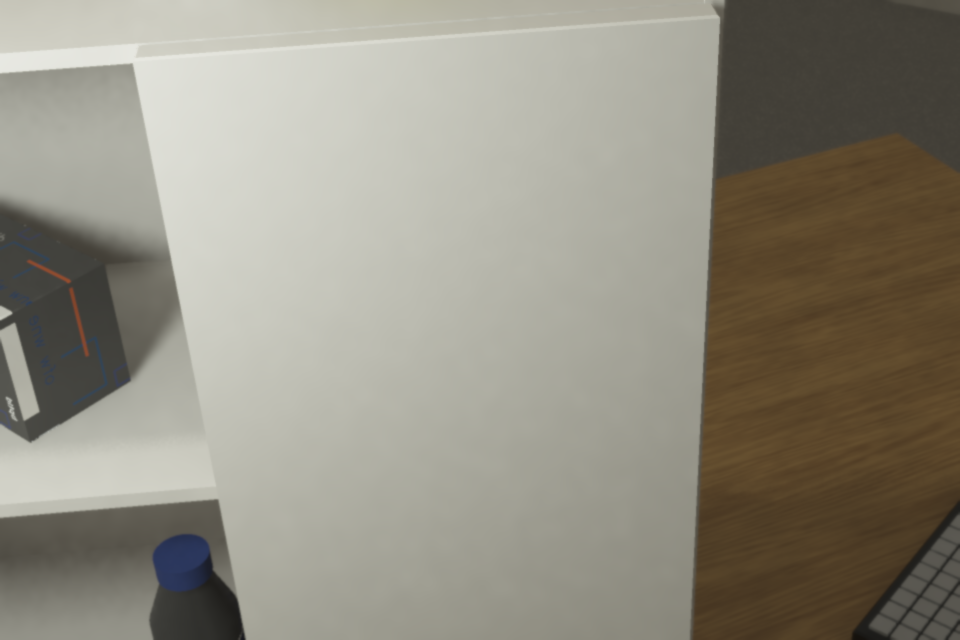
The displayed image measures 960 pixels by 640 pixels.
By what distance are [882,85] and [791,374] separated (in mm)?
2343

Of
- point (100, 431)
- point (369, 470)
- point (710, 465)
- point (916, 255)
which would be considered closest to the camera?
point (369, 470)

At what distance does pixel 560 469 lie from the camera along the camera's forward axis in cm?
66.8

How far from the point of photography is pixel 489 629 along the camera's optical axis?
72.3 cm

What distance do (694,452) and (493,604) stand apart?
131mm

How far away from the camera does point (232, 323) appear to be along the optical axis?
0.610 m

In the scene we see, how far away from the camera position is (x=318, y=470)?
65.8cm

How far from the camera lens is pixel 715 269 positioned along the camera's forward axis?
5.454ft

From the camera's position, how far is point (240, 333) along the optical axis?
61.3cm

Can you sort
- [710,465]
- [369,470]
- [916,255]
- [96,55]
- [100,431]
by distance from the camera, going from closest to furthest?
[96,55], [369,470], [100,431], [710,465], [916,255]

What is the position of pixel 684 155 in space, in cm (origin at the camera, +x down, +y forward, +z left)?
(-6.7, 58.1, -8.3)

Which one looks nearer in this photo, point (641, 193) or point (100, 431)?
point (641, 193)

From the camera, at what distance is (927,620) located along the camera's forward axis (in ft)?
3.845

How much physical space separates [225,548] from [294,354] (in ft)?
1.266

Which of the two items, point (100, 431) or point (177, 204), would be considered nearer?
point (177, 204)

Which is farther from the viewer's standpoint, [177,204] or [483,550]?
[483,550]

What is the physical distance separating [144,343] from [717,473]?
72.3 cm

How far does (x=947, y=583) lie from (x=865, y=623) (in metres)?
0.086

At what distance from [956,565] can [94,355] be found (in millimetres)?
804

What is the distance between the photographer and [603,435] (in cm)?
65.9

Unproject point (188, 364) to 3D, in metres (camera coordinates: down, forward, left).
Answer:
(0.024, 0.762, 0.155)

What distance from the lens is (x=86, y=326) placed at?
71.4 cm

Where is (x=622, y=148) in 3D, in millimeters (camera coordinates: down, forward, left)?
(-69, 578, -57)
